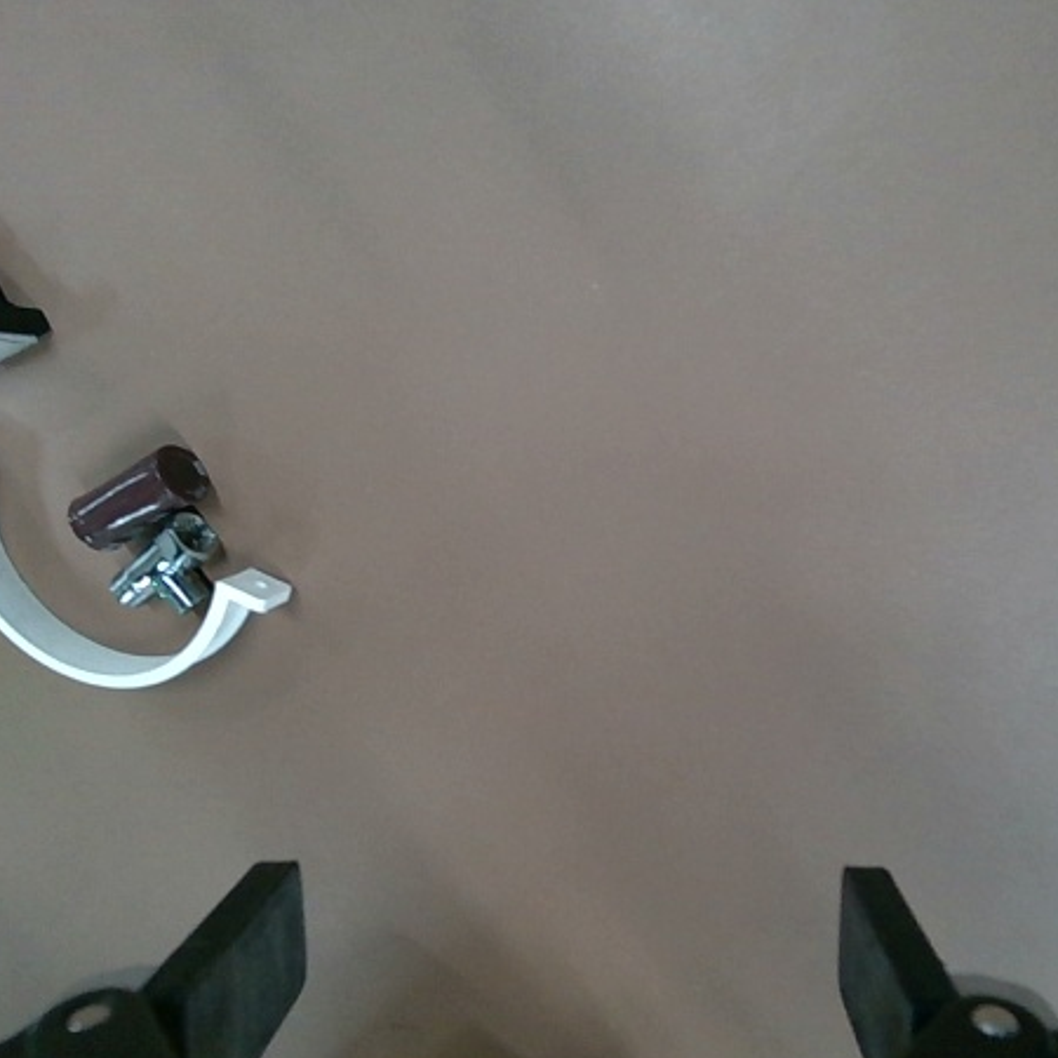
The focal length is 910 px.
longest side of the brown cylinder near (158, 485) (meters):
0.067
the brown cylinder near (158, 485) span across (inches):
1.1
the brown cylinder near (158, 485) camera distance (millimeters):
414
